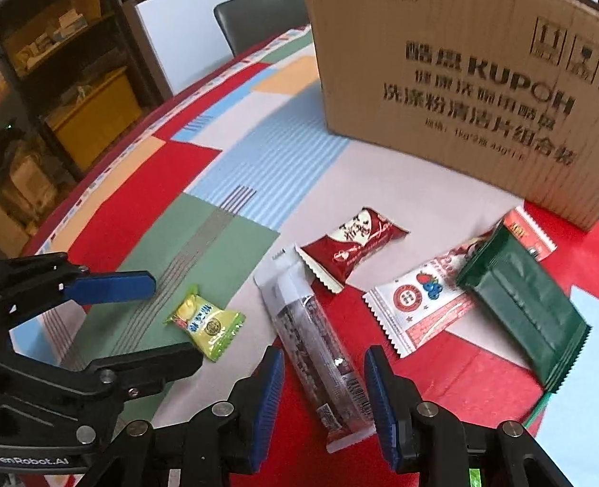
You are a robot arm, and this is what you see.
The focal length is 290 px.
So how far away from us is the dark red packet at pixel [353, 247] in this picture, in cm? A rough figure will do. 15 cm.
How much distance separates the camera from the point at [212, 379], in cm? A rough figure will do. 14 cm.
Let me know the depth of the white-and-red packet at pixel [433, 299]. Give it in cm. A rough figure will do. 13 cm.
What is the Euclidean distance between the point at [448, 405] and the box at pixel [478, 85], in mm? 174 mm.
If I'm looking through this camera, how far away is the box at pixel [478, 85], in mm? 129 mm.
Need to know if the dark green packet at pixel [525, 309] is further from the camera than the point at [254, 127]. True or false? False.
